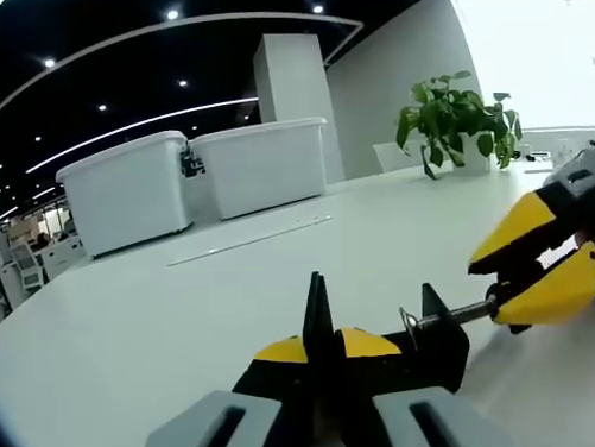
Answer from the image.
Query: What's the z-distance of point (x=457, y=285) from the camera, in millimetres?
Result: 149 millimetres
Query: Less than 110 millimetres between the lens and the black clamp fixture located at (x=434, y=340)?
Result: yes
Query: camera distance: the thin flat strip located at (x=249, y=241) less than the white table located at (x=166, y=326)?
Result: no
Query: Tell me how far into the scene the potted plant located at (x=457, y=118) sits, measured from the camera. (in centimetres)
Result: 53.6 centimetres
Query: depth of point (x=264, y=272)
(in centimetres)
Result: 26.7 centimetres
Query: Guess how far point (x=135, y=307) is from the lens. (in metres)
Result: 0.228 metres
